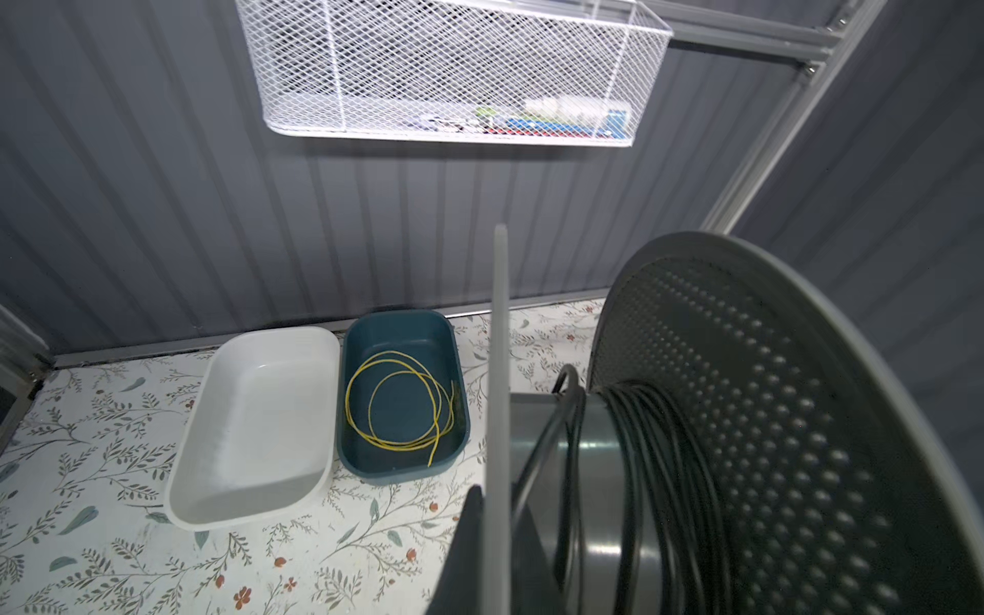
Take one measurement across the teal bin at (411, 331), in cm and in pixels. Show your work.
Actual span ≈ 25.0 cm
Opposite edges: (396, 311), (406, 480)
Span in pixels = √((406 − 396)² + (480 − 311)²) = 169 px
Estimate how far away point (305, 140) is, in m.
0.43
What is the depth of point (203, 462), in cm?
41.9
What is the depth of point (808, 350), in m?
0.07
